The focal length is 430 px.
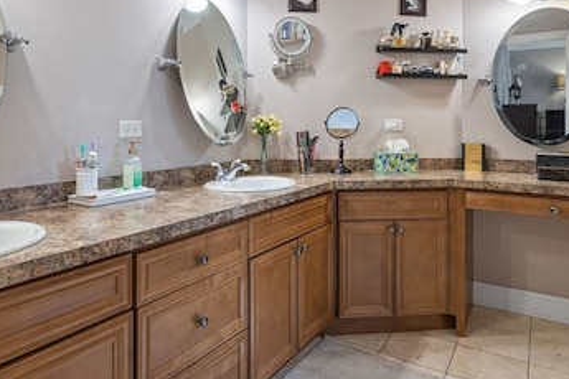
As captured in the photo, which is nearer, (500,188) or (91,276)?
(91,276)

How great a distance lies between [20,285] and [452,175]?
96.1 inches

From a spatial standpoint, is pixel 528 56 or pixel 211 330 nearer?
pixel 211 330

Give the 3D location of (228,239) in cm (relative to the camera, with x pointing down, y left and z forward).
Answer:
(18, 22, 169)

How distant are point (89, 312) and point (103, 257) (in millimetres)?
145

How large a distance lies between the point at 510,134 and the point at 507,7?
830mm

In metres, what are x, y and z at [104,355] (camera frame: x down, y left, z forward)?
(0.45, 0.51, 1.25)

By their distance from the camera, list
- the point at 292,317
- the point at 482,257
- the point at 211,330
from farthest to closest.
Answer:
the point at 482,257 > the point at 292,317 > the point at 211,330

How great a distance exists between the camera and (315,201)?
7.49 ft

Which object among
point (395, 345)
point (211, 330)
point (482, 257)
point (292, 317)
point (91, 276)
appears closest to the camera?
point (91, 276)

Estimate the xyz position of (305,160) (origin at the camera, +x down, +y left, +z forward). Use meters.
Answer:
(-0.21, -0.13, 2.82)

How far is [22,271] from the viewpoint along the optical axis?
0.98 m

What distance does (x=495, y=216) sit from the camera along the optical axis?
303 cm

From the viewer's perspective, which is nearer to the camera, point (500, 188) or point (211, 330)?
point (211, 330)

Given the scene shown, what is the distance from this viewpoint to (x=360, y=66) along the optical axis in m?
2.87

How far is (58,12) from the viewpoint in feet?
5.17

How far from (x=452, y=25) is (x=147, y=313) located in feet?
8.74

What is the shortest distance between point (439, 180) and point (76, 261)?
6.71ft

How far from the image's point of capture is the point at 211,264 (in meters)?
1.62

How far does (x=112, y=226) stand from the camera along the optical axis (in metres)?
1.33

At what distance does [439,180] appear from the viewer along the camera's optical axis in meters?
2.56

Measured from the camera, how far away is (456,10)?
2898mm

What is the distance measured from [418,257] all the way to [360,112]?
97 cm
